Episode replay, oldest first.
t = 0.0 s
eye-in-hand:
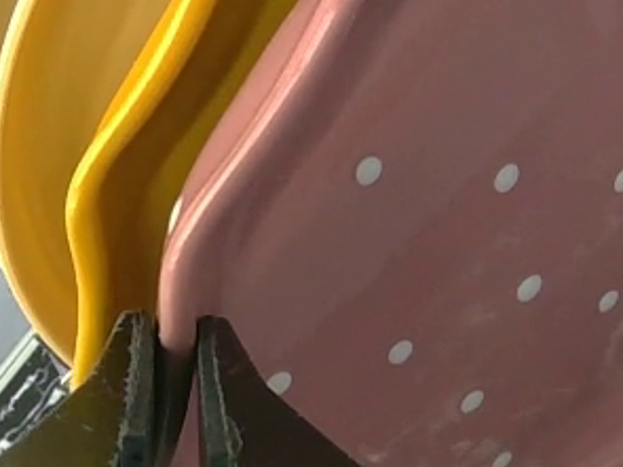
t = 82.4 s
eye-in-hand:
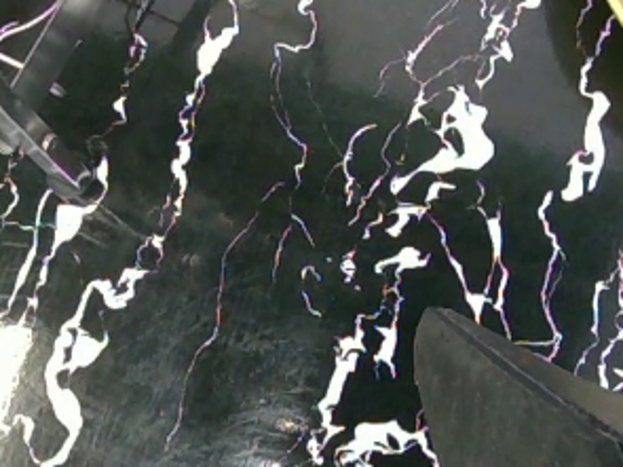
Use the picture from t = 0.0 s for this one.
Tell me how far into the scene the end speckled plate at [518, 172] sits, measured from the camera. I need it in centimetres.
about 16.7 centimeters
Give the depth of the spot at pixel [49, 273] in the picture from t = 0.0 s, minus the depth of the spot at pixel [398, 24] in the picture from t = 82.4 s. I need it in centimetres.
-20.6 centimeters
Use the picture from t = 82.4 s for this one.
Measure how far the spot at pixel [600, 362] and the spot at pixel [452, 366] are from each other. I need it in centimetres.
about 25.6 centimeters
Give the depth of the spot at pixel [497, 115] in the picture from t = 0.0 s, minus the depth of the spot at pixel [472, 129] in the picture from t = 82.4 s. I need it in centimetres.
-23.3 centimeters
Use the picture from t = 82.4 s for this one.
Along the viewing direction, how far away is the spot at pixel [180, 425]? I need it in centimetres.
about 36.5 centimeters
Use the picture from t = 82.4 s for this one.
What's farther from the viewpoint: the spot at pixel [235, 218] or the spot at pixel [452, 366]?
the spot at pixel [235, 218]
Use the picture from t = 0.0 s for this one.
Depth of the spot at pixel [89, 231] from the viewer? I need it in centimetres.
about 14.1 centimeters
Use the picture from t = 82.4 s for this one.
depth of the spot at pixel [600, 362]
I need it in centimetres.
about 36.7 centimeters
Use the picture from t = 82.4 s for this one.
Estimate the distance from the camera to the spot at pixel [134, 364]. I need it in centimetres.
about 37.2 centimeters
